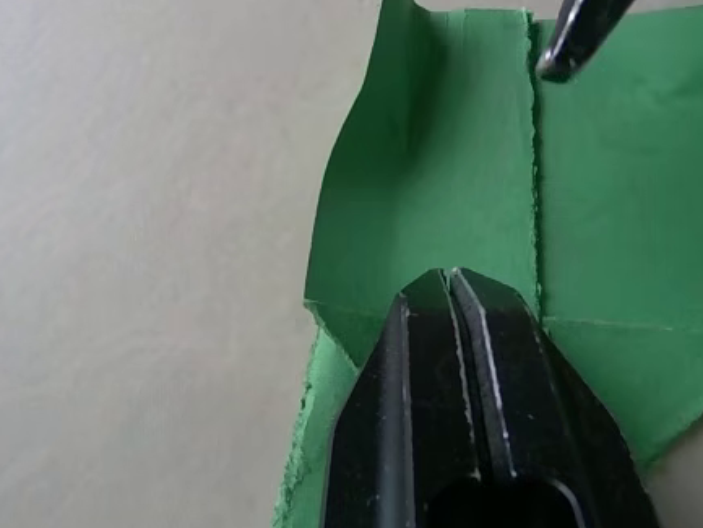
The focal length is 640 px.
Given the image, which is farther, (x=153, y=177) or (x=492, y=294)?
(x=153, y=177)

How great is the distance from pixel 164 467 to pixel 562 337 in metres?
0.064

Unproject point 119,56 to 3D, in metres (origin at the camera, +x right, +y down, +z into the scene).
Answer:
(-0.054, -0.049, 0.153)

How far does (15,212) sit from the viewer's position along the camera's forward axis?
13.2 cm

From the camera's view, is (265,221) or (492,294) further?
(265,221)

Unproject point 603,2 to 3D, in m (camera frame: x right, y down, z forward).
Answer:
(0.027, -0.028, 0.067)

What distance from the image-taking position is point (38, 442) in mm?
105

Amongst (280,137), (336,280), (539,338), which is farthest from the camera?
(280,137)

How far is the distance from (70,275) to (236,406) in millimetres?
44

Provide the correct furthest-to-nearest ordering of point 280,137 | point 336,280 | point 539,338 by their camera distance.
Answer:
point 280,137
point 336,280
point 539,338

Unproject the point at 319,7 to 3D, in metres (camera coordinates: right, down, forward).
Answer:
(-0.008, -0.060, 0.151)

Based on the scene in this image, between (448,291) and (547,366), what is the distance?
22 millimetres

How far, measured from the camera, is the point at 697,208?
103mm

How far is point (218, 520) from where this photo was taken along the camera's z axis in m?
0.094

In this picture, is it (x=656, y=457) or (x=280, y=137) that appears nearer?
(x=656, y=457)

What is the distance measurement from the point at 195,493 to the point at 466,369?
0.051 m

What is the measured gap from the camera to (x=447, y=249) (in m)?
0.110

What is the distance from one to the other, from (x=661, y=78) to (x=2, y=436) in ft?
0.430

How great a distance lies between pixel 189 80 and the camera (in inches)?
5.69

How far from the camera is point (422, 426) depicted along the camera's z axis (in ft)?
0.199

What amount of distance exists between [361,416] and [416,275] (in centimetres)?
4.8

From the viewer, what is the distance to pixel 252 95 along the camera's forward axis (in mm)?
138

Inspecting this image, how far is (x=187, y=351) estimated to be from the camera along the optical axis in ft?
0.357
